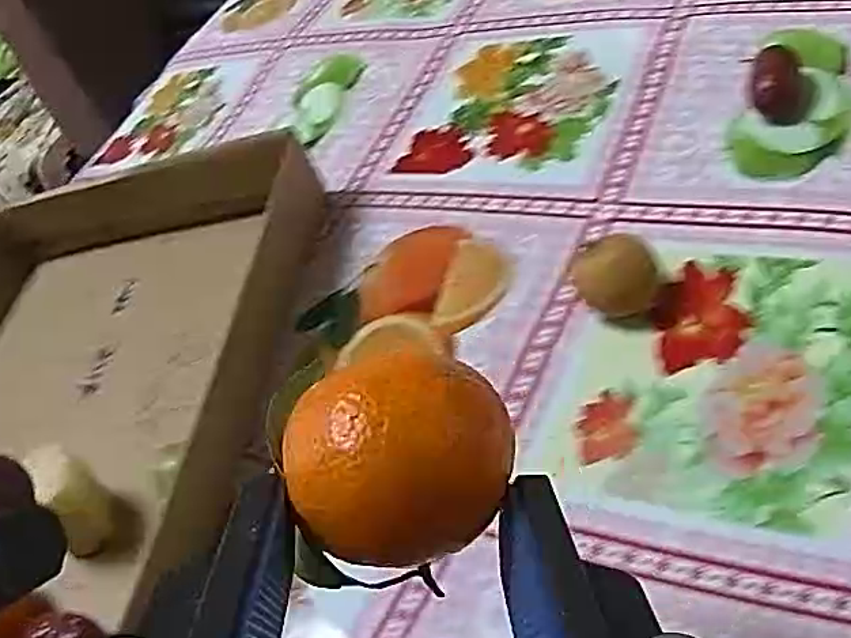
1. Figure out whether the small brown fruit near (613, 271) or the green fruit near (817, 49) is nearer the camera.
The small brown fruit
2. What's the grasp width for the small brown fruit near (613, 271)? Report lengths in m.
0.025 m
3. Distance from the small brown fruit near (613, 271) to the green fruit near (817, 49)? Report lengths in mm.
145 mm
